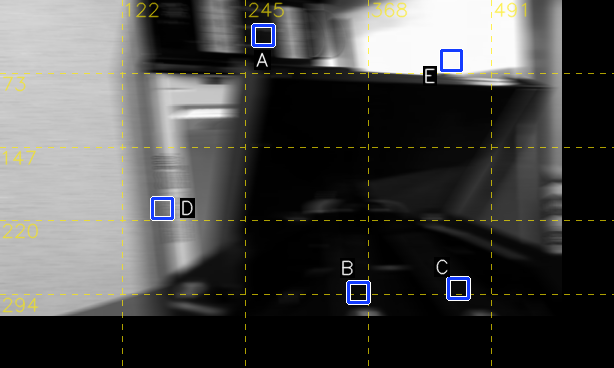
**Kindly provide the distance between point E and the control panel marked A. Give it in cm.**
roughly 21.2 centimetres

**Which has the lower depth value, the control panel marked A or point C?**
point C

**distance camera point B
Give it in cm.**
roughly 7.6 centimetres

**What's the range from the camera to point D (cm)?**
roughly 33.5 centimetres

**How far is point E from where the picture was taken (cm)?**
roughly 33.7 centimetres

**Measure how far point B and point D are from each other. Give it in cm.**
roughly 29.7 centimetres

